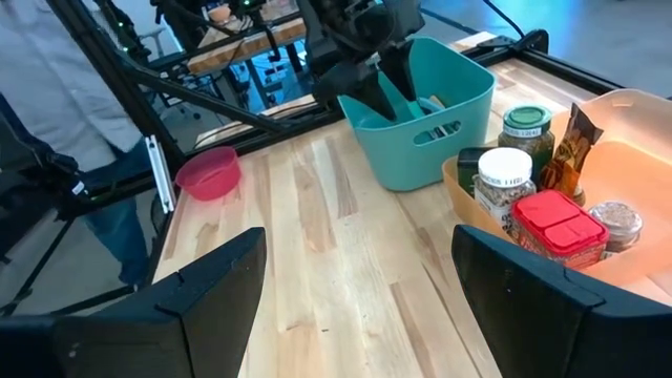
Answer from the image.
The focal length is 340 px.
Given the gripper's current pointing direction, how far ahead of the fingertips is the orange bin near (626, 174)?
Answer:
Still 11 in.
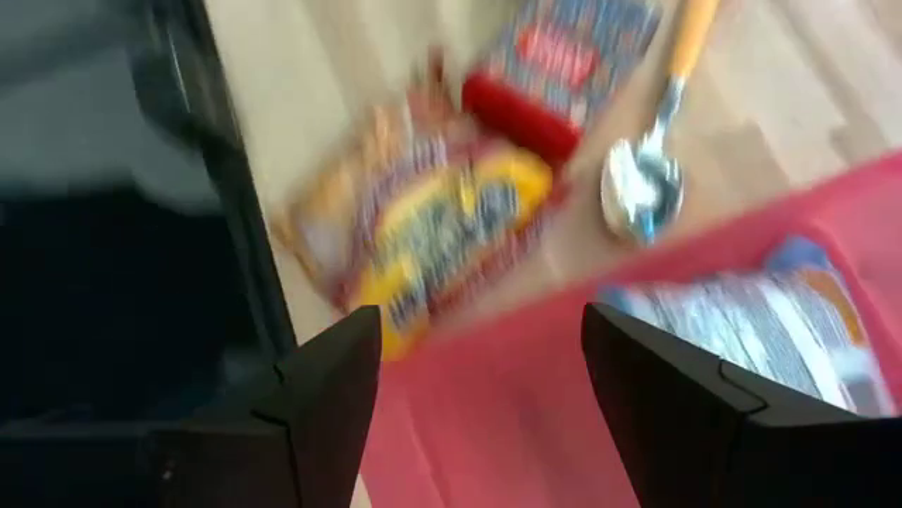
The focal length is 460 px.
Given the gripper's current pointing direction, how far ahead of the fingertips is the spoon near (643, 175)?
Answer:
Still 5 in.
